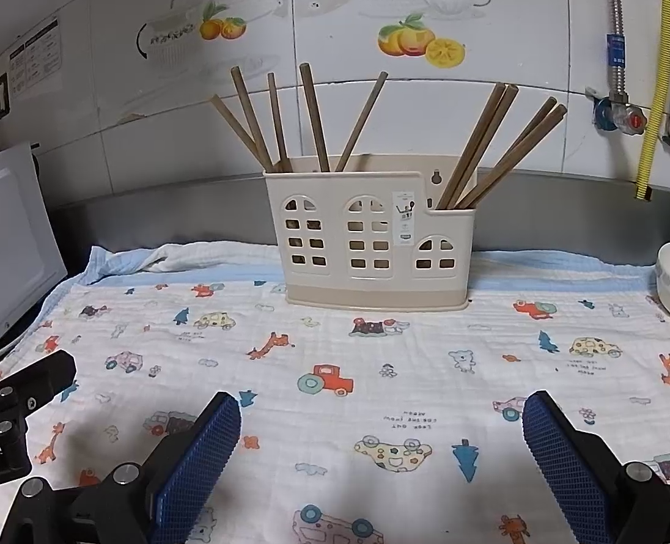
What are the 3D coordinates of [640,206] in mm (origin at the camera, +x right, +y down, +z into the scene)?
(400, -96, 373)

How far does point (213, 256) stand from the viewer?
1.575 ft

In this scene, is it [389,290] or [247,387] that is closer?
[247,387]

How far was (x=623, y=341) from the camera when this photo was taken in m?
0.279

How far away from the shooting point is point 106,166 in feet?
1.660

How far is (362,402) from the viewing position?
27.0 centimetres

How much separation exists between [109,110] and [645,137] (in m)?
0.755

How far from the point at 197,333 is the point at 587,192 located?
0.485 m

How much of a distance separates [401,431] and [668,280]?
32.5cm

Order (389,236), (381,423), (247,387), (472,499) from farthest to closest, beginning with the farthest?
(389,236) → (247,387) → (381,423) → (472,499)

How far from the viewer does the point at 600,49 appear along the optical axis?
313 millimetres

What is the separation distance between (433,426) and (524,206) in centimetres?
30.6

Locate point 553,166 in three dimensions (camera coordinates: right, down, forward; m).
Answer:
(0.270, -0.138, 0.402)

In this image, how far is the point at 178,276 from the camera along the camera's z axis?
0.482 meters

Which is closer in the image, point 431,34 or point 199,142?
point 431,34

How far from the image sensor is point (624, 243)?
0.401 meters

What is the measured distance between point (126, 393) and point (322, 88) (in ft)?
1.276

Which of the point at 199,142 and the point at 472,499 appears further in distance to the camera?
the point at 199,142

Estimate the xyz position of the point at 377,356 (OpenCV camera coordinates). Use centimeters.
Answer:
(3.6, 7.2, 31.4)

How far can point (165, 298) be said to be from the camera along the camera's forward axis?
438 millimetres

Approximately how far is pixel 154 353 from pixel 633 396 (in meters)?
0.443

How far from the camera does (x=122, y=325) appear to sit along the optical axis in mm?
393

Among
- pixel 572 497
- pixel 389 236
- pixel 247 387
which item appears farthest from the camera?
pixel 389 236
